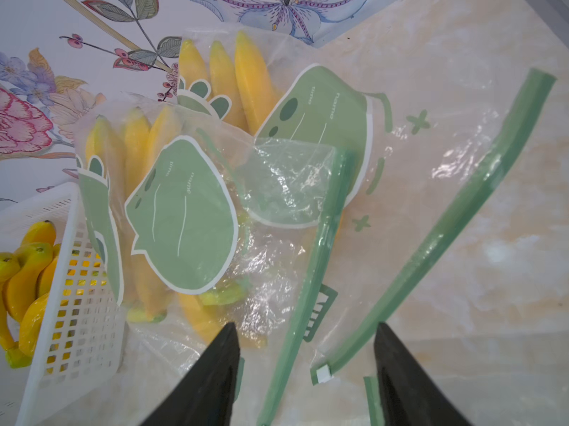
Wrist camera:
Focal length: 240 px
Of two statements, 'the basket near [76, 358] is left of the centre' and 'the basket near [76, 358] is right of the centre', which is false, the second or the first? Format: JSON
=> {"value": "the second"}
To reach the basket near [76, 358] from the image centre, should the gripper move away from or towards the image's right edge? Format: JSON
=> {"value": "away from"}
